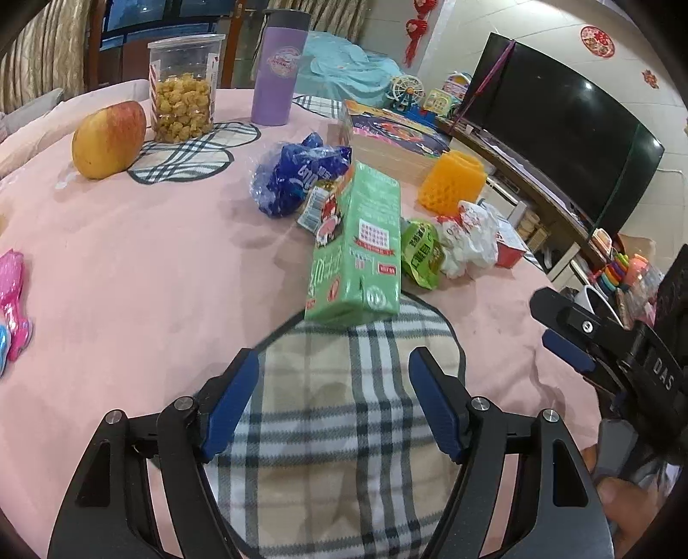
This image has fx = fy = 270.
How far does the spot at pixel (x=520, y=209) lie from the point of view of this shot? Tell me briefly.
Estimated at 1.060 metres.
Judging from the image, how far is the spot at pixel (x=394, y=81) from the spot at pixel (x=254, y=313)? Tell me briefly.
Straight line: 1.962 metres.
Hey, which is nearer the camera, the spot at pixel (x=280, y=142) or the spot at pixel (x=235, y=472)? Tell me briefly.
The spot at pixel (x=235, y=472) is closer to the camera.
need distance the spot at pixel (x=235, y=472) to the spot at pixel (x=507, y=294)
Tell me briefly.
Roughly 0.270 metres in a straight line.
